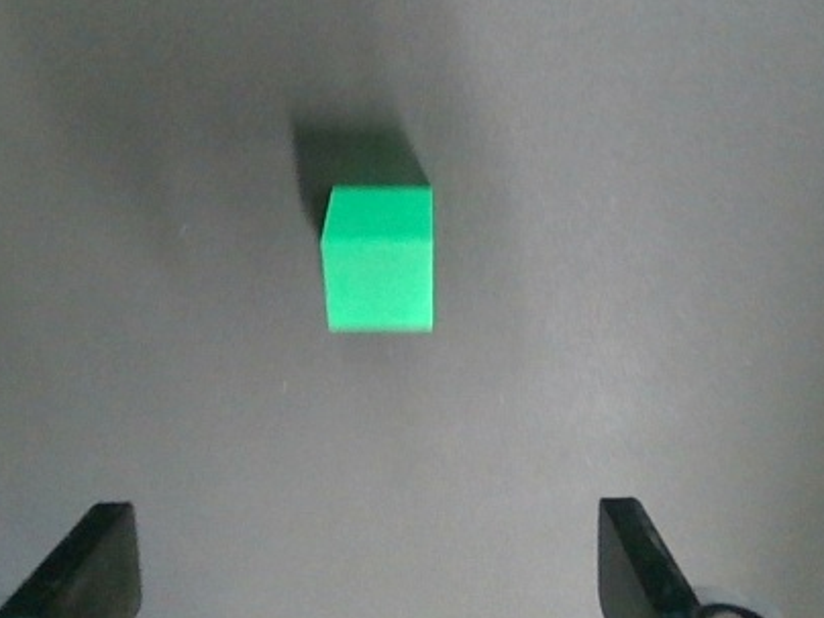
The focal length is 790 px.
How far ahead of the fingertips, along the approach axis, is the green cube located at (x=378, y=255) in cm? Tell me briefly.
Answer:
About 9.3 cm along the axis.
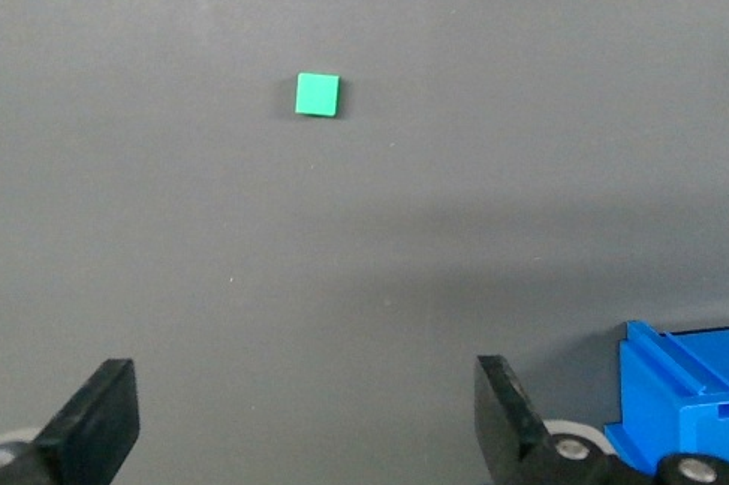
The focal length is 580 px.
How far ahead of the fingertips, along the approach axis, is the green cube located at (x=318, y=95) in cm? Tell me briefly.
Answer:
About 37.0 cm along the axis.
